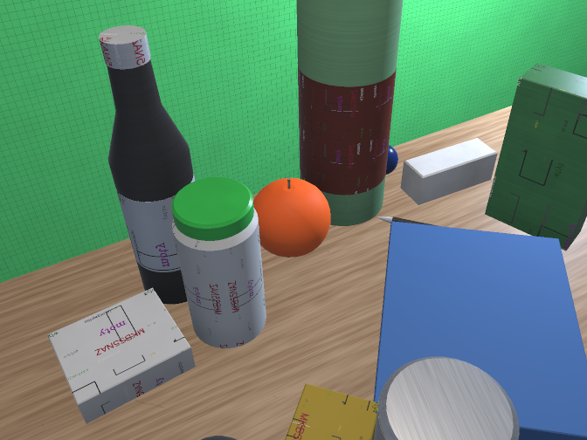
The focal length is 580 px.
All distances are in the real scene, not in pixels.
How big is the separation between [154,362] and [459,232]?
0.29m

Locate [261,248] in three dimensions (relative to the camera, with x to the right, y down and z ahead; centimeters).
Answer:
(-3.1, 2.7, 56.0)

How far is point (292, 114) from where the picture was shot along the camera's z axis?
103.7 cm

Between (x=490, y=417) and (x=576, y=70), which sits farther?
(x=576, y=70)

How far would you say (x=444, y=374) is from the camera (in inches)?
12.58

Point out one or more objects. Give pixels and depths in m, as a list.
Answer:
- block (447, 170): 0.589 m
- box (555, 151): 0.501 m

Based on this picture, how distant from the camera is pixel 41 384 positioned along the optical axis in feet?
1.48

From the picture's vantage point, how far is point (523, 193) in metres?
0.55

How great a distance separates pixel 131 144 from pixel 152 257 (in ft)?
0.34

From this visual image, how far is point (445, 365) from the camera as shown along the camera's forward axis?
0.32 metres

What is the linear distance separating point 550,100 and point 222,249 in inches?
11.97

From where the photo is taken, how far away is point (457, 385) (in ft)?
1.03

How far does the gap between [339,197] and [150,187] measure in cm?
19.9

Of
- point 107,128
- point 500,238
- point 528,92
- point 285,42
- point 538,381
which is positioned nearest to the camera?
point 538,381

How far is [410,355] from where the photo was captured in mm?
434

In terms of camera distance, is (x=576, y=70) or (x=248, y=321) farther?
(x=576, y=70)

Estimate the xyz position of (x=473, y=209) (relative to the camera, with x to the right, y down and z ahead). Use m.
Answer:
(0.188, -0.010, 0.596)

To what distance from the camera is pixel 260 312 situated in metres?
0.46
